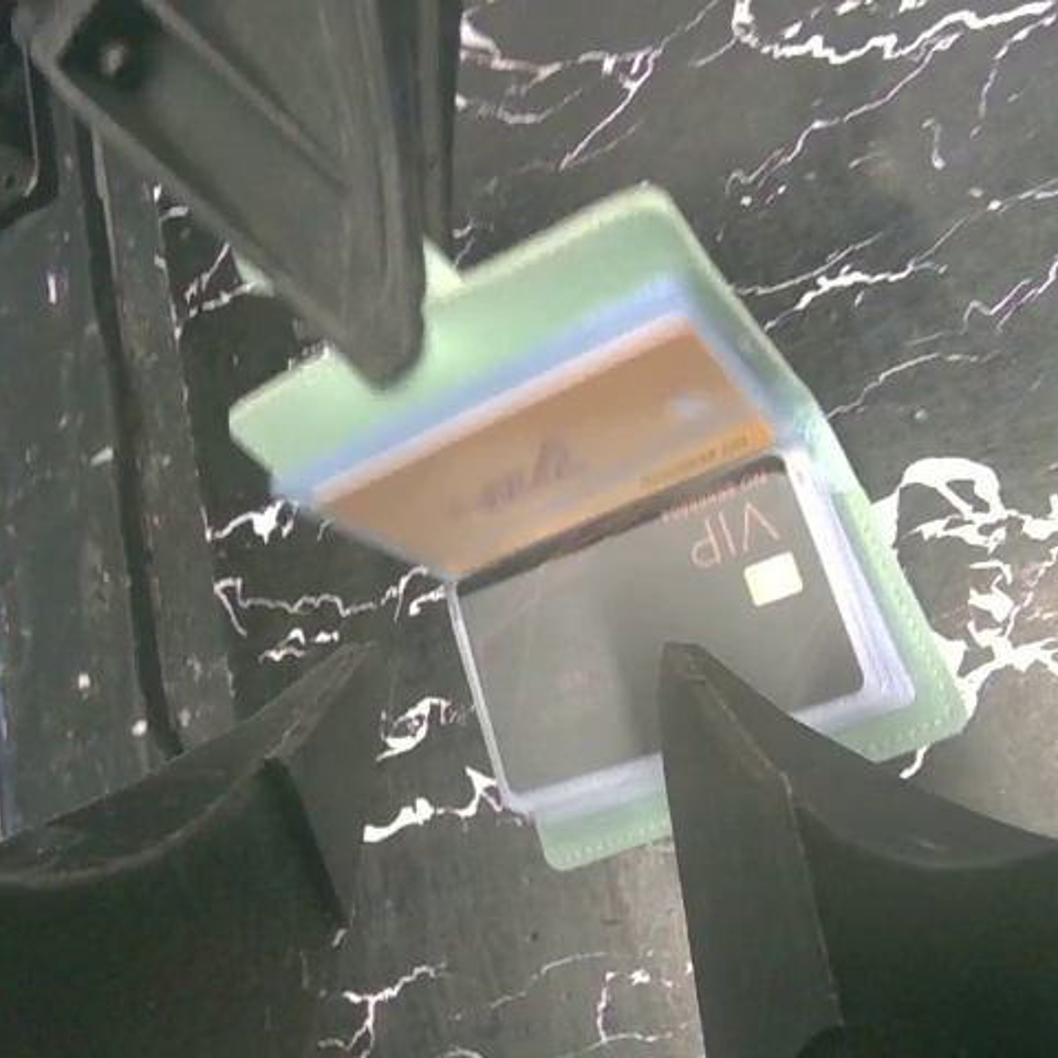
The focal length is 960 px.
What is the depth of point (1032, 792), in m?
0.199
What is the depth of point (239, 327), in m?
0.311
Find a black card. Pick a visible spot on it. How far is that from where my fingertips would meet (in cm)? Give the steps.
Where the fingertips would meet: pixel (518, 661), depth ≈ 14.9 cm
Black card: pixel (695, 567), depth ≈ 21.1 cm
Forward = object depth - fingertip depth = 21.1 - 14.9 = 6.2 cm
Right of the fingertips ≈ 3.8 cm
Down from the fingertips ≈ -1.3 cm
Total distance = √(forward² + right² + down²) = √(6.2² + 3.8² + (-1.3)²) = 7.4 cm
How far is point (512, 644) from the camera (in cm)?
23.2
